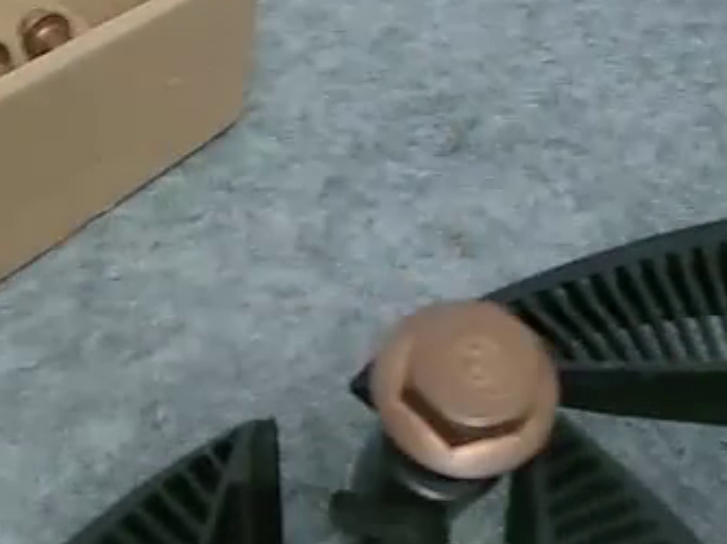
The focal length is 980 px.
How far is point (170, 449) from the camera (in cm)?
27.3
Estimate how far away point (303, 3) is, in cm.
42.2
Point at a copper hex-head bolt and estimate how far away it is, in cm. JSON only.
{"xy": [464, 379], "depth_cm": 9.9}
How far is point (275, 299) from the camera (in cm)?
31.3
